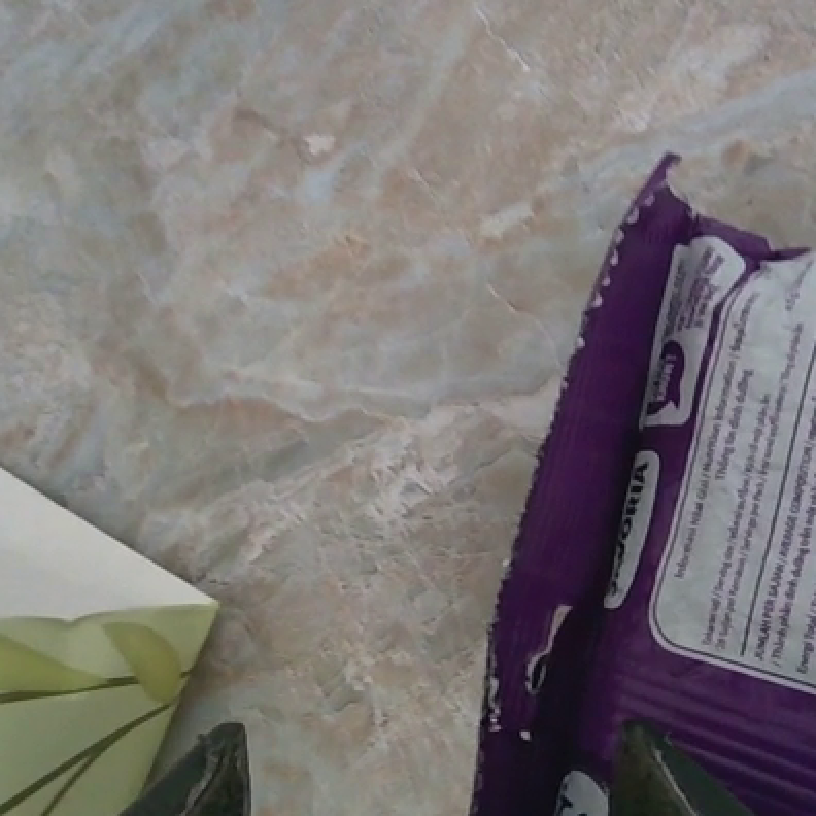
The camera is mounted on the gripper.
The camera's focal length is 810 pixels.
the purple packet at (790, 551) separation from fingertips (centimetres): 4.8
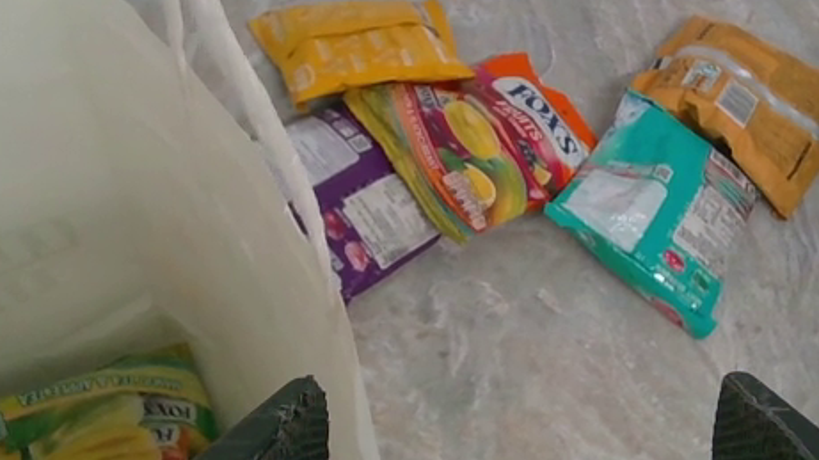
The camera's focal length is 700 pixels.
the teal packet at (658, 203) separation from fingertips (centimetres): 39.7
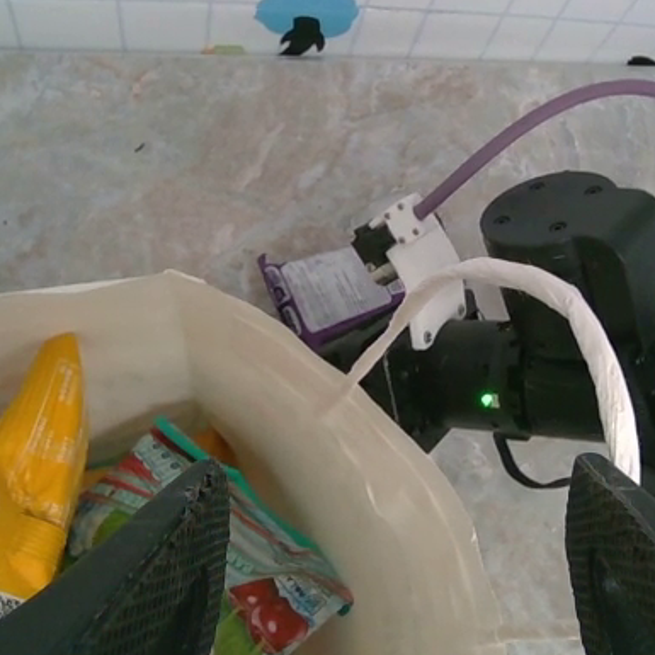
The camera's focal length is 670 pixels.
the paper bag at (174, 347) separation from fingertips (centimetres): 19.0
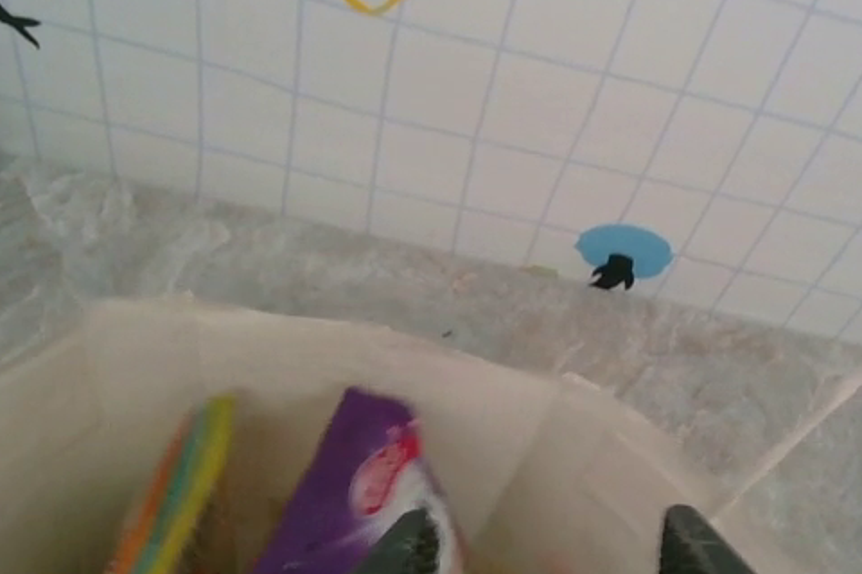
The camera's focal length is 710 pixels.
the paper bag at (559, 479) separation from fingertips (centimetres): 16.2
